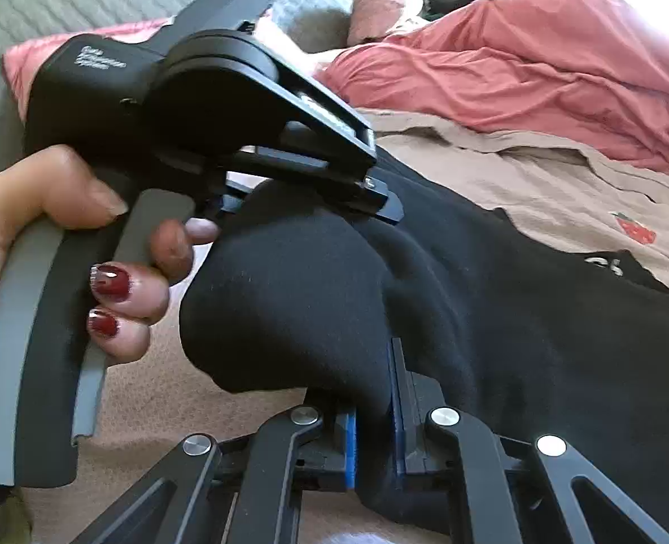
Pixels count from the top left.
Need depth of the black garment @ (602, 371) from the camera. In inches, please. approx. 5.6 inches
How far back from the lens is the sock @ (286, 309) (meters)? approx. 0.089 meters
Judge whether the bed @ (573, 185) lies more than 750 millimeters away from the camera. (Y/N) N
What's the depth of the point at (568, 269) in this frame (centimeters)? approx. 20.5 centimeters
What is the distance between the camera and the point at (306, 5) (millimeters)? approx. 863 millimeters
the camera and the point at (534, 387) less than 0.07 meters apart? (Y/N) N
